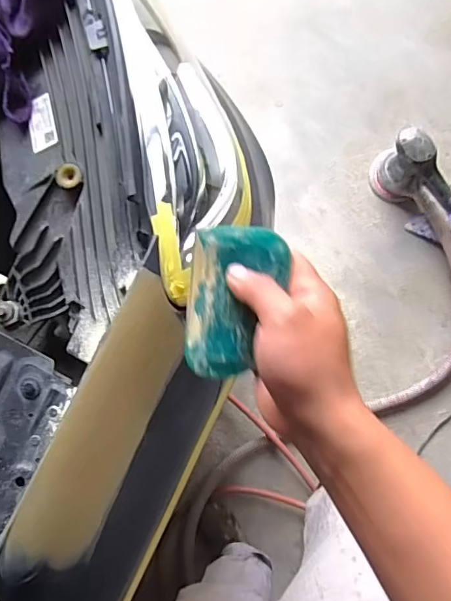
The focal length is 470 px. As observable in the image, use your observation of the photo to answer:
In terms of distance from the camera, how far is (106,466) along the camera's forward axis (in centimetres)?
37.9

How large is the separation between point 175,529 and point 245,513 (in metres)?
0.187

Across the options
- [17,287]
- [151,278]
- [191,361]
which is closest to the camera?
[191,361]

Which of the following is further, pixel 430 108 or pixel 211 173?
pixel 430 108

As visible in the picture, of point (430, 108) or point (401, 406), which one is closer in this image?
point (401, 406)

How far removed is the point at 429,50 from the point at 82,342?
135.0 centimetres

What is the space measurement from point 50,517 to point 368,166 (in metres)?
1.209

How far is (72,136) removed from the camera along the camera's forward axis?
1.574 feet

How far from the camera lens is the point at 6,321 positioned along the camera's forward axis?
17.15 inches

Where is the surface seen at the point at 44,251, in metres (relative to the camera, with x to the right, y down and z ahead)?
(-0.183, -0.048, 0.464)

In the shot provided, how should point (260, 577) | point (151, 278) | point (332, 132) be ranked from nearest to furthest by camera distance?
point (151, 278) → point (260, 577) → point (332, 132)

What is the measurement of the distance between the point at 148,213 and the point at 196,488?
0.952 meters

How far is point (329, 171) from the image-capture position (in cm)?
131.2

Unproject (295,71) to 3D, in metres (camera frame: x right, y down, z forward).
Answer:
(0.181, -0.611, 1.373)

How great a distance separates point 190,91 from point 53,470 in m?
0.502

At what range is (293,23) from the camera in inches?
54.93

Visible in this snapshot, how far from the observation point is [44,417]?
16.23 inches

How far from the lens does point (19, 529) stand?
33.1cm

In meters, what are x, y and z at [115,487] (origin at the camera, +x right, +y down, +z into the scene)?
(-0.096, 0.165, 0.388)

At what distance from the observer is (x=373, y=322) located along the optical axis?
1251 millimetres

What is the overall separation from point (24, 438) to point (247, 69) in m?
1.246

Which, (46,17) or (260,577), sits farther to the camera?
(260,577)

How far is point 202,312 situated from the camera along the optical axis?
321 millimetres
